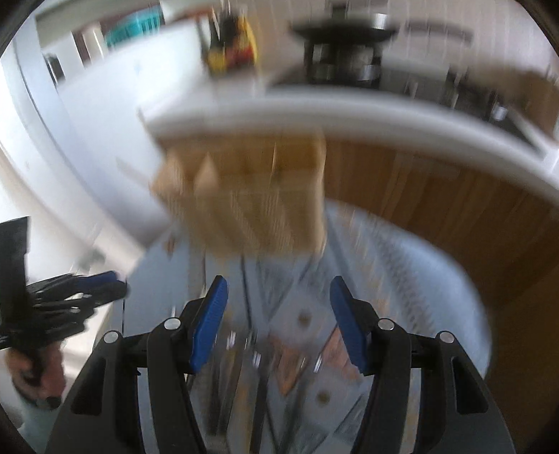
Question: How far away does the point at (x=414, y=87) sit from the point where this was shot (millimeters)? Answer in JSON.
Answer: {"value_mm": 327}

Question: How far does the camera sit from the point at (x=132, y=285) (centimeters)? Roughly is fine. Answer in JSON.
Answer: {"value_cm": 32}

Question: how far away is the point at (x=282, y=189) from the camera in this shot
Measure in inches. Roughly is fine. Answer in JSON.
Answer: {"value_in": 7}

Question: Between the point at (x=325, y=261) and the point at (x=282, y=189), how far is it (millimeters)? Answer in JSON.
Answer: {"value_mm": 142}

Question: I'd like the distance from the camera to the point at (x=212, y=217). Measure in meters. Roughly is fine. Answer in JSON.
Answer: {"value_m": 0.23}

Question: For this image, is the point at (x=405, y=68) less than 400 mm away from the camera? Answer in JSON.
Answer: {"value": false}

